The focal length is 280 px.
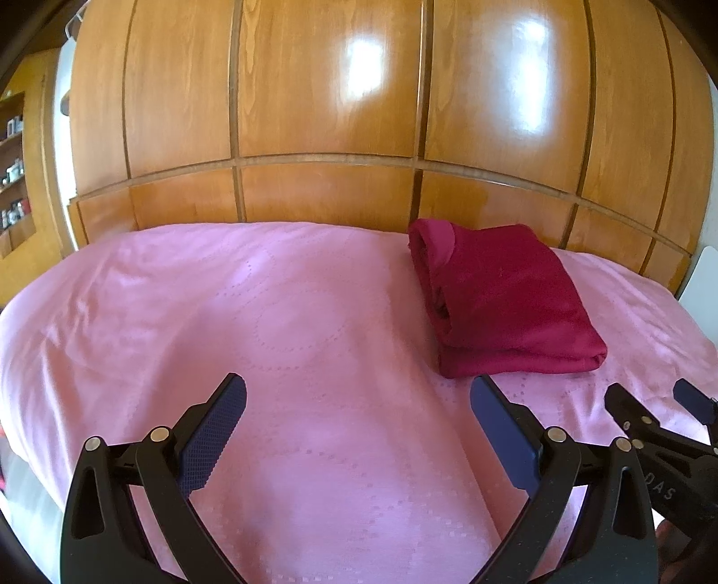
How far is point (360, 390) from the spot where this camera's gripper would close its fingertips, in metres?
0.116

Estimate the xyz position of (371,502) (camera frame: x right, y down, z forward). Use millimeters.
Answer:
(7, 144, 157)

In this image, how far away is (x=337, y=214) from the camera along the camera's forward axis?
0.545 meters

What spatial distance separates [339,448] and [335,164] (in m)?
0.473

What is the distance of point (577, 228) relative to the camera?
1.621ft

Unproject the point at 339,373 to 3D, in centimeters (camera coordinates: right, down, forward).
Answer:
(-2.0, 6.9, 25.1)

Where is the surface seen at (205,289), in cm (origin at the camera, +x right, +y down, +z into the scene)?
(-21.1, -1.2, 33.2)

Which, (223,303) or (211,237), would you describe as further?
(211,237)

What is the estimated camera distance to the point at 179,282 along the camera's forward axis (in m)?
0.344

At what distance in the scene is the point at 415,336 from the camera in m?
0.293

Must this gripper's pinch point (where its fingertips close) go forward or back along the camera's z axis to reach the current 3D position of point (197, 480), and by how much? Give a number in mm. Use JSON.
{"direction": "back", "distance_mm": 71}

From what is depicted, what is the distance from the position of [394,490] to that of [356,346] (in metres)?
0.148

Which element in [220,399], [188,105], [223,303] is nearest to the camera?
[220,399]

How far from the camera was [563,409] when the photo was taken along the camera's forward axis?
0.211 metres

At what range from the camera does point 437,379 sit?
0.249 meters

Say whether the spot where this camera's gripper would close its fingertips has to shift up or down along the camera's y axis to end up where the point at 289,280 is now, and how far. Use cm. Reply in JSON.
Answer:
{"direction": "up", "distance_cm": 6.0}

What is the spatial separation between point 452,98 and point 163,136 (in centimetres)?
61.8

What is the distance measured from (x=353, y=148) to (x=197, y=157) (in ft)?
1.137

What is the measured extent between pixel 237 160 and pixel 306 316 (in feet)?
1.324

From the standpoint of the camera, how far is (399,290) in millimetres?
358

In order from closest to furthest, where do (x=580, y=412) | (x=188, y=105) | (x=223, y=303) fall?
(x=580, y=412)
(x=223, y=303)
(x=188, y=105)

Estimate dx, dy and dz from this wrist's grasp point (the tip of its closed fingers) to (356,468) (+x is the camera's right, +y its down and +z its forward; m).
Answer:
(-0.003, 0.091, 0.048)

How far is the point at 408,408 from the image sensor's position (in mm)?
223

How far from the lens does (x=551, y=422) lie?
0.202 metres

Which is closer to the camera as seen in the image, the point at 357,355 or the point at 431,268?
the point at 357,355

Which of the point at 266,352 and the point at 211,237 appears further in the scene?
the point at 211,237

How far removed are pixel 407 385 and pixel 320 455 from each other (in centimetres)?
10.1
